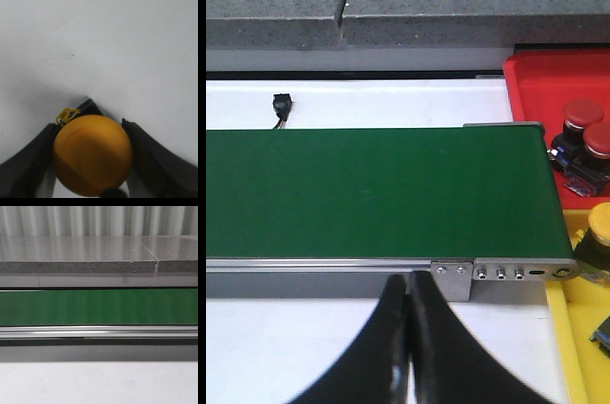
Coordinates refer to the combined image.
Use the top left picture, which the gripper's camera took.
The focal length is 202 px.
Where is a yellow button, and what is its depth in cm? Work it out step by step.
Position in the image: (92, 154)
Opposite edges: (52, 155), (132, 155)
Size in the image = 132 - 52 = 80 px
True size ≈ 3.8 cm
Distance from the camera = focal length × true size / size in the image = 202 × 3.8 / 80 = 9.6 cm
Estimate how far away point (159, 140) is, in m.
0.181
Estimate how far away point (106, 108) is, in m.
0.172
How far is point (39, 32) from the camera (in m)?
0.164
